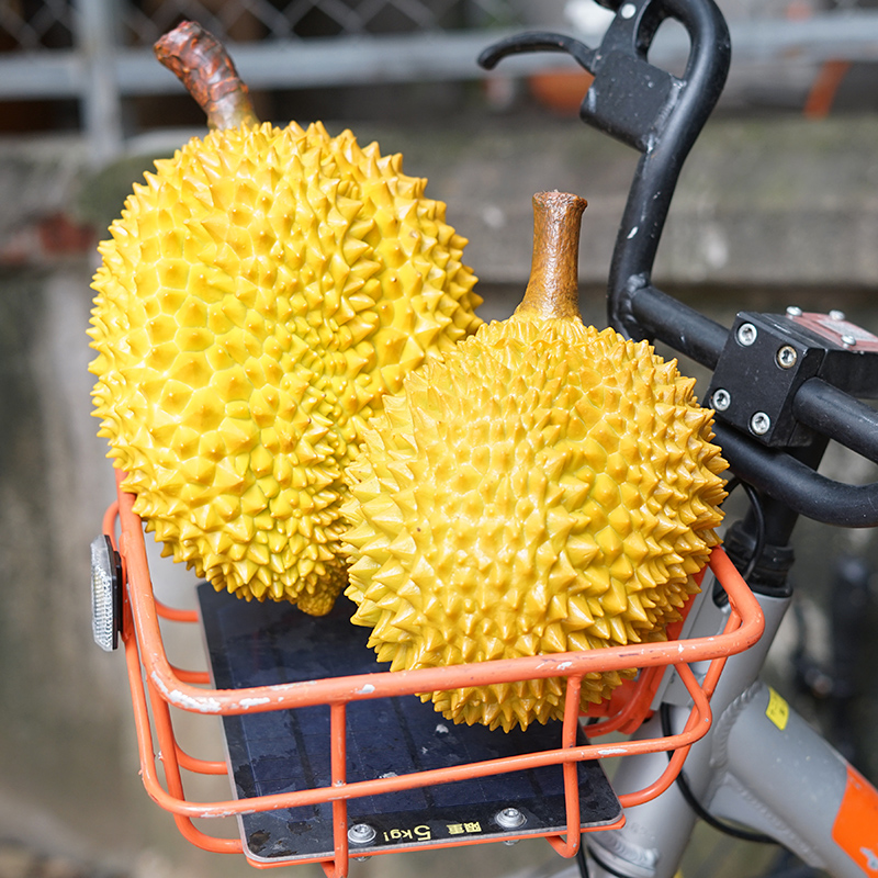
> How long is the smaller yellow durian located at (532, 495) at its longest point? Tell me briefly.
It's 28.6 centimeters long.
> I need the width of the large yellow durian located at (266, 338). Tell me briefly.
It measures about 21.3 centimeters.
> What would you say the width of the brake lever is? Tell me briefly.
Around 1.3 centimeters across.
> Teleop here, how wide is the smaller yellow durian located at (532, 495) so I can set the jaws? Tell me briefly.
I'd put it at 19.5 centimeters.
